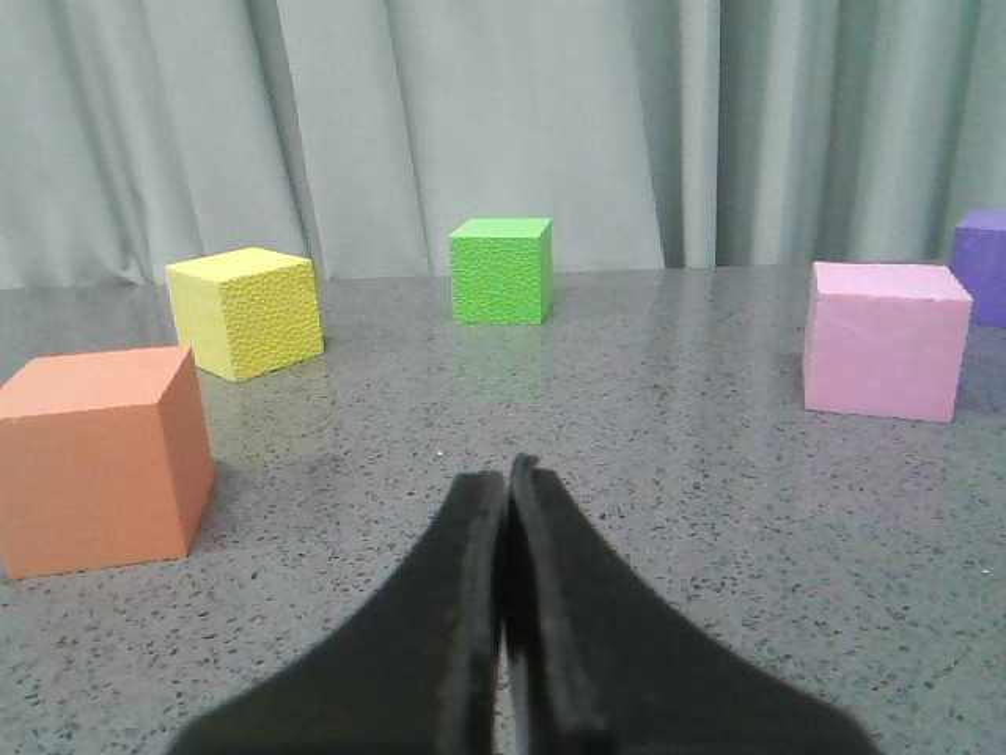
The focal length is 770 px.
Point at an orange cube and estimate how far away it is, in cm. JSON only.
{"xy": [99, 456], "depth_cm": 26.3}
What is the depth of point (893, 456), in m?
0.33
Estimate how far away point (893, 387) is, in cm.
36.0
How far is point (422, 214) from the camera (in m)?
0.65
